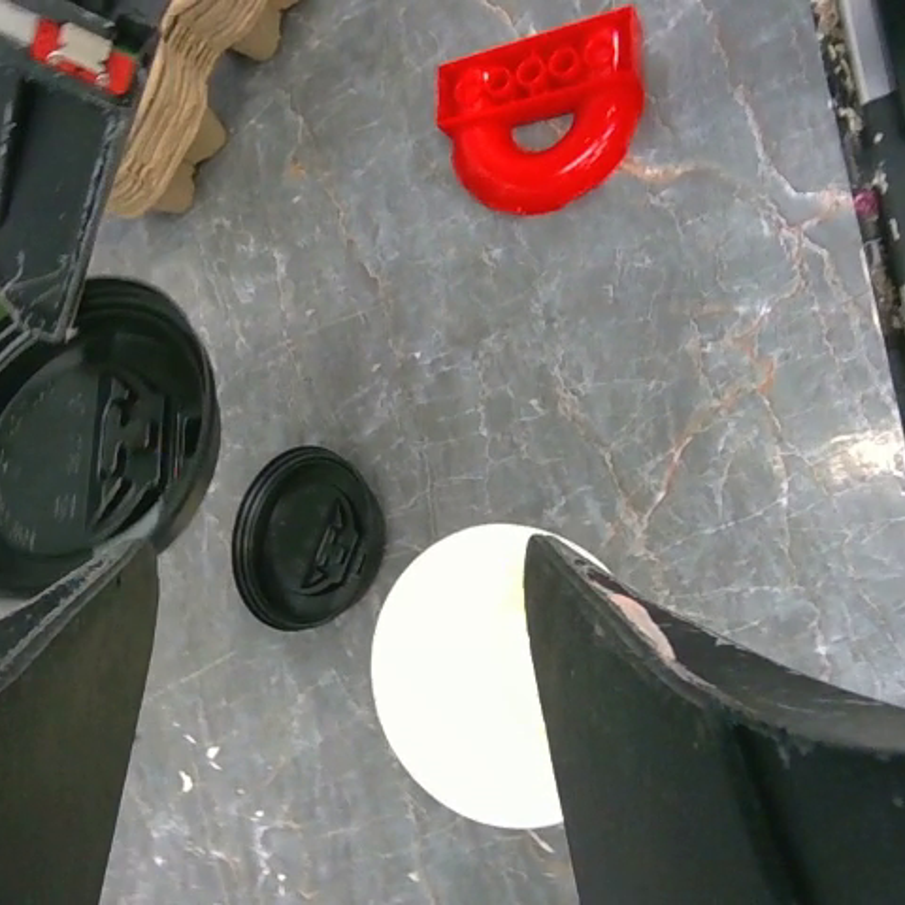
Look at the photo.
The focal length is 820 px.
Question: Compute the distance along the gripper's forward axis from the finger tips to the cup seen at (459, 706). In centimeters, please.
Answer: 1.9

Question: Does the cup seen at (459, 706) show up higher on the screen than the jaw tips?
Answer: no

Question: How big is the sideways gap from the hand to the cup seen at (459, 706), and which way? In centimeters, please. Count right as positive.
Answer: +3.6

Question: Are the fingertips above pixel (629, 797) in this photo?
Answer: yes

